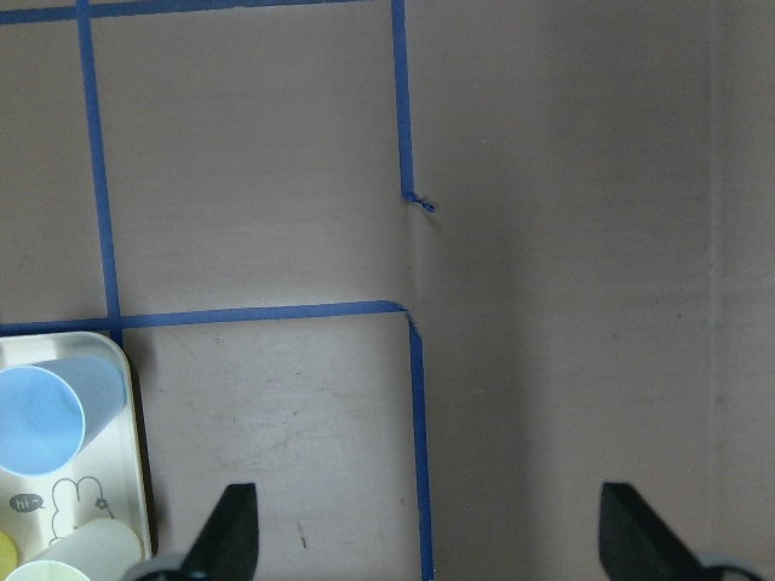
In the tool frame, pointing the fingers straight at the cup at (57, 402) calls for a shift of 280 mm left and 62 mm down.
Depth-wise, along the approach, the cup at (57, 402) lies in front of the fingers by 279 mm.
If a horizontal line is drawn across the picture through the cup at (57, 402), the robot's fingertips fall below it.
